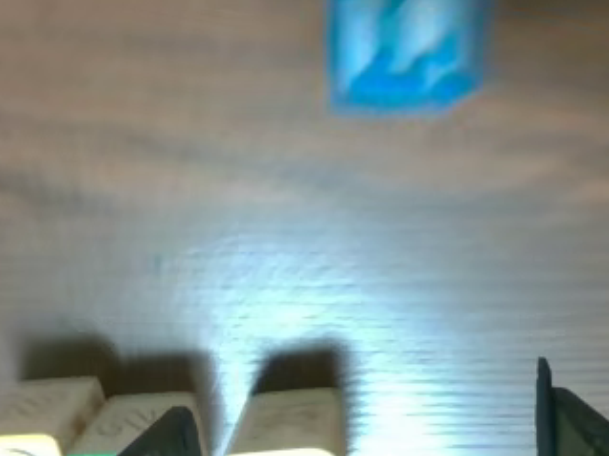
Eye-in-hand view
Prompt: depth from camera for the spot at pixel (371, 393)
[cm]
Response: Roughly 19.3 cm from the viewpoint.

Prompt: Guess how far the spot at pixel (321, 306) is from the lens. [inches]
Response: 7.3 in or so.

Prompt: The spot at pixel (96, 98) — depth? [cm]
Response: 17.6 cm or so.

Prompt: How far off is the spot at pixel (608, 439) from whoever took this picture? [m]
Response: I'd estimate 0.072 m.

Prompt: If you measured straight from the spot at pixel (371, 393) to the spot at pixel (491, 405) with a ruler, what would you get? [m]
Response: 0.038 m or so.

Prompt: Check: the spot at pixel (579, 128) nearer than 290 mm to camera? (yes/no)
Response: yes

